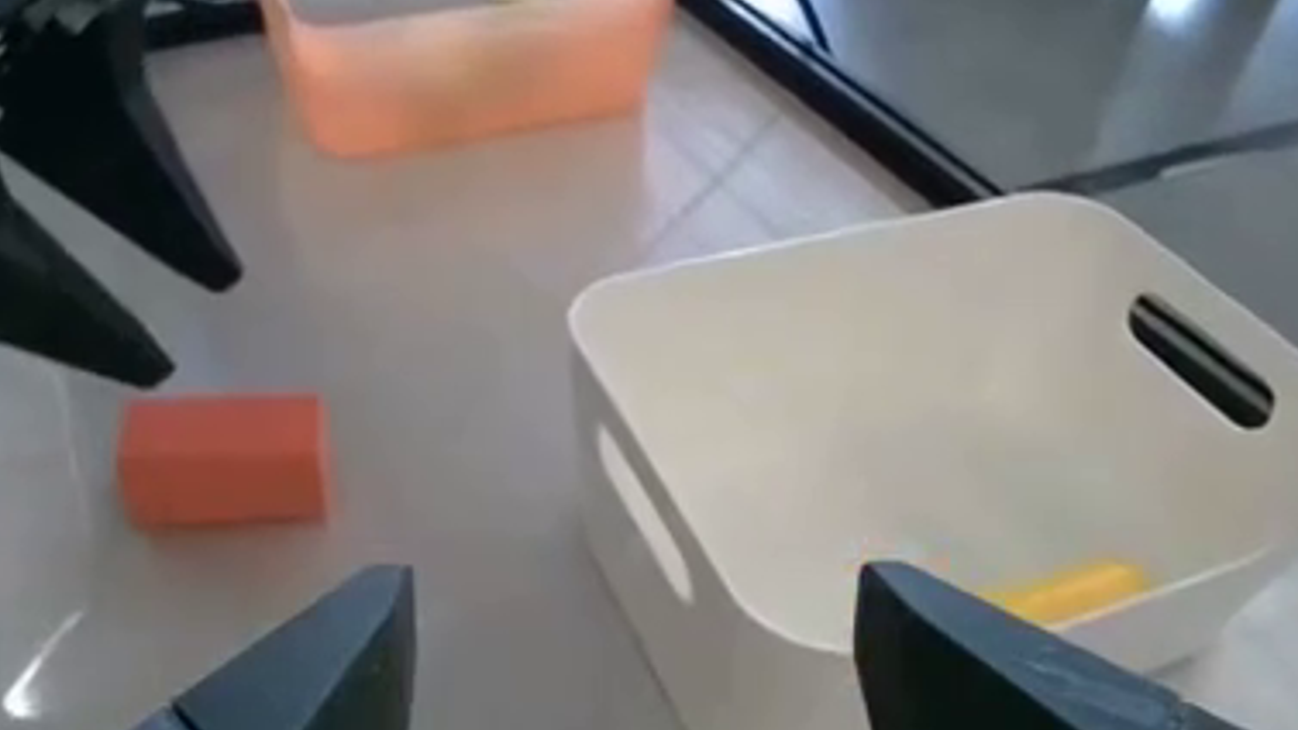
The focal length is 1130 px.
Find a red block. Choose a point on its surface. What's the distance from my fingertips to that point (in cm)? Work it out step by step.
Where the fingertips would meet: at (666, 623), depth ≈ 10.9 cm
Red block: at (225, 452), depth ≈ 33.2 cm
Ahead = object depth − fingertip depth = 33.2 − 10.9 = 22.3 cm
Right of the fingertips ≈ -10.9 cm
Down from the fingertips ≈ -1.2 cm
Total distance = √(ahead² + right² + down²) = √(22.3² + (-10.9)² + (-1.2)²) = 24.9 cm
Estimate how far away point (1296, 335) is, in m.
1.755
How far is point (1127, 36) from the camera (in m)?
2.541
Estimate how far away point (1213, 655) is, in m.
0.329
